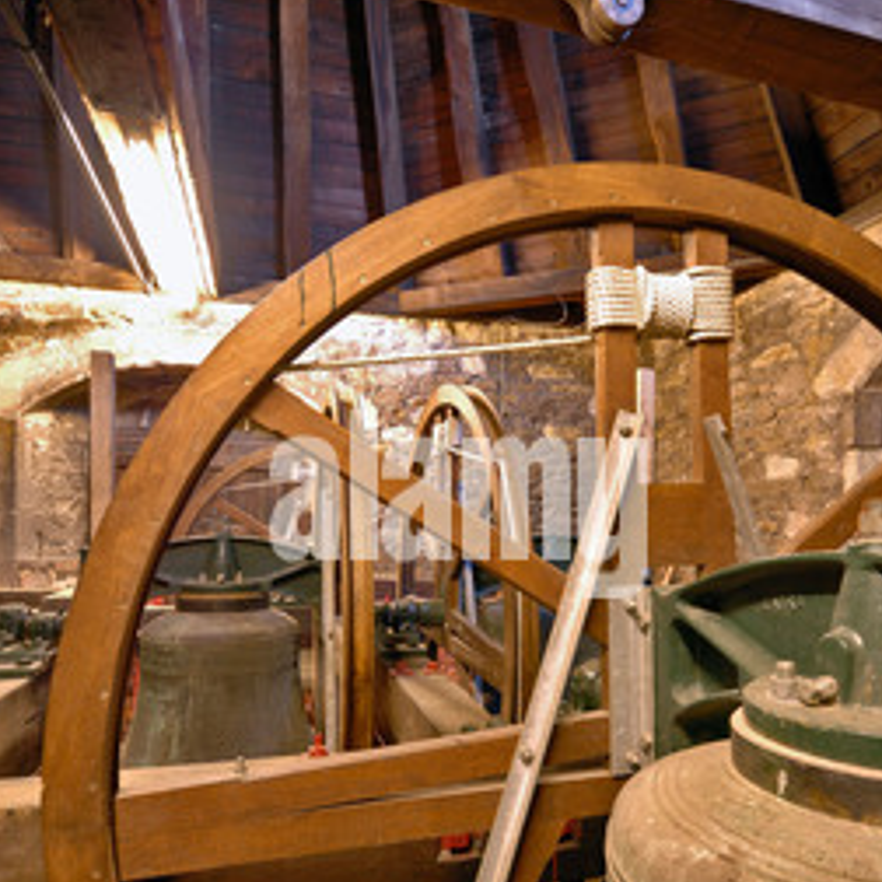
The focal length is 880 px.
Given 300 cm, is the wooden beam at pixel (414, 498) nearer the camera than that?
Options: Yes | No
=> Yes
